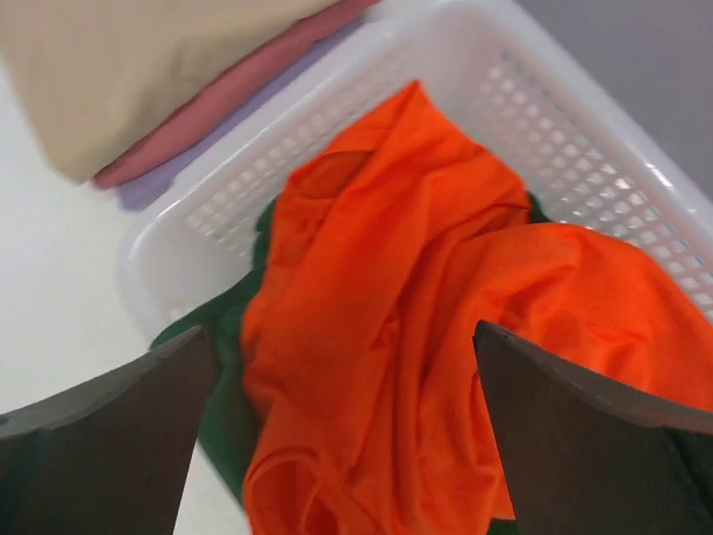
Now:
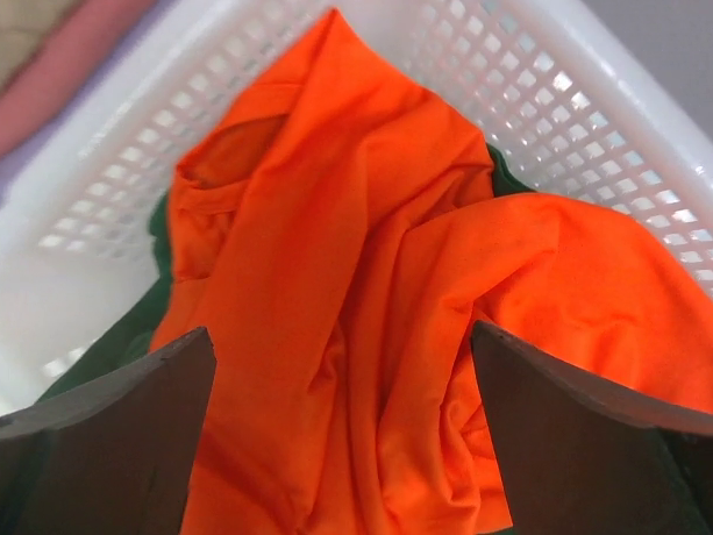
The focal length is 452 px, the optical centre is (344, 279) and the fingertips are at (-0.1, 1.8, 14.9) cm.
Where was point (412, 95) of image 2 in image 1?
[469, 148]
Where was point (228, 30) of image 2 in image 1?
[343, 87]
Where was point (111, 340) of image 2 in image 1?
[213, 306]
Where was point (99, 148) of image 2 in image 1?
[242, 155]
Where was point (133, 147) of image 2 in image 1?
[263, 159]
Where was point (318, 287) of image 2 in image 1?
[385, 281]
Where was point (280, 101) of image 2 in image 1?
[370, 141]
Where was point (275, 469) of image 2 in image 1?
[331, 418]
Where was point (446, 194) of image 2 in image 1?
[489, 224]
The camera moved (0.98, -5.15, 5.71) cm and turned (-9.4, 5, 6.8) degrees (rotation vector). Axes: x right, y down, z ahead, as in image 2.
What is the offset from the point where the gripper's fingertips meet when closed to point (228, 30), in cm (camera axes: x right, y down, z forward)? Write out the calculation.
In image 1: (343, 87)
Lens distortion: small
Without the rotation = (343, 87) rotated by (9.4, -5, -6.8) degrees = (272, -5)
Shift in x = 272 - 228 = 44 px
Pixels from centre = 272 - 344 = -72 px
Depth = (focal length * move right - pixels from centre * move ahead) / shift = (452 * 0.98 - (-72) * 5.71) / 44 = (442.96 - (-411.12)) / 44 = 854.08 / 44 = 19.4 cm
Right of the camera = (x - centre x) * depth / focal length = (228 - 344) * 19.4 / 452 = -5.0 cm
Down from the camera = (y - centre y) * depth / focal length = (30 - 279) * 19.4 / 452 = -10.7 cm
From the fingertips = (right, down, depth) - fingertips = (-5.0, -10.7, 19.4) - (-0.1, 1.8, 14.9) = (-4.9, -12.5, 4.5) cm
Would closing now pinch that exact spot? no
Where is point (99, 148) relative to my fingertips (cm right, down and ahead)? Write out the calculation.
In image 1: (242, 155)
Lens distortion: small
Without the rotation = (242, 155) rotated by (9.4, -5, -6.8) degrees = (172, 83)
Shift in x = 172 - 99 = 73 px
Pixels from centre = 172 - 344 = -172 px
Depth = (focal length * move right - pixels from centre * move ahead) / shift = (452 * 0.98 - (-172) * 5.71) / 73 = (442.96 - (-982.12)) / 73 = 1425.08 / 73 = 19.5 cm
Right of the camera = (x - centre x) * depth / focal length = (99 - 344) * 19.5 / 452 = -10.6 cm
Down from the camera = (y - centre y) * depth / focal length = (148 - 279) * 19.5 / 452 = -5.7 cm
From the fingertips = (right, down, depth) - fingertips = (-10.6, -5.7, 19.5) - (-0.1, 1.8, 14.9) = (-10.5, -7.5, 4.6) cm
Would closing now pinch that exact spot? no
